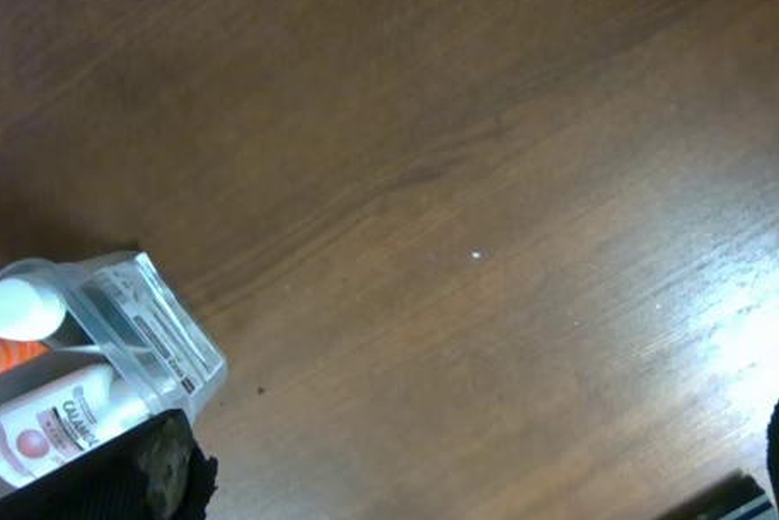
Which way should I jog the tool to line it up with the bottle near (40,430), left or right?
left
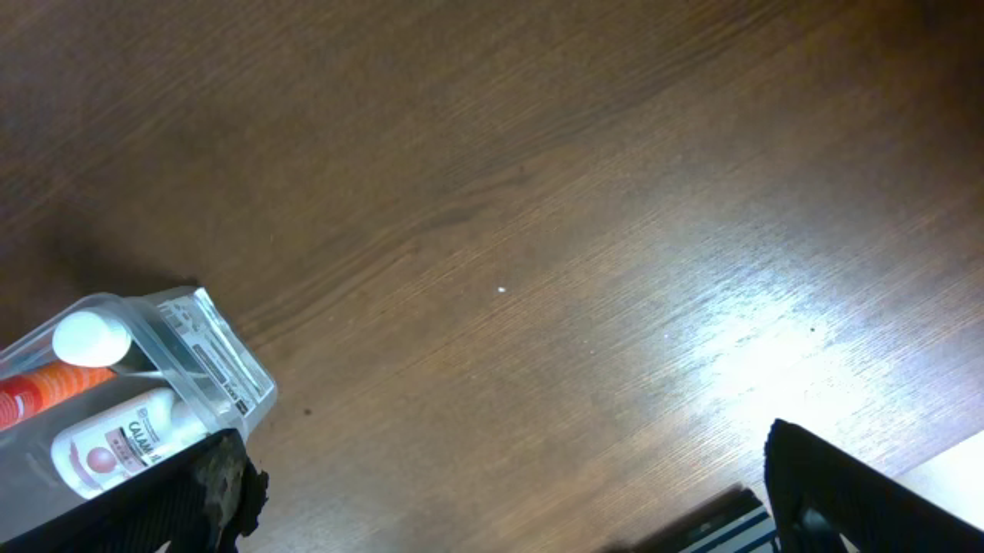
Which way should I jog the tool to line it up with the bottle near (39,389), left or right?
left
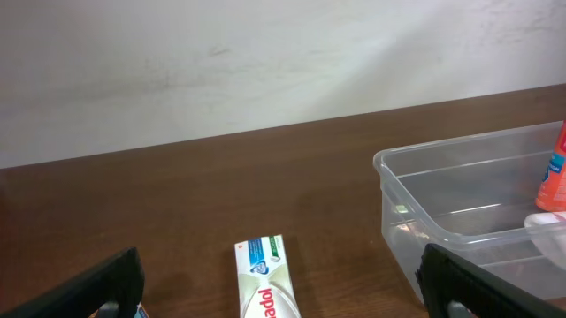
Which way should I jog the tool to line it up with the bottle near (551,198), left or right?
right
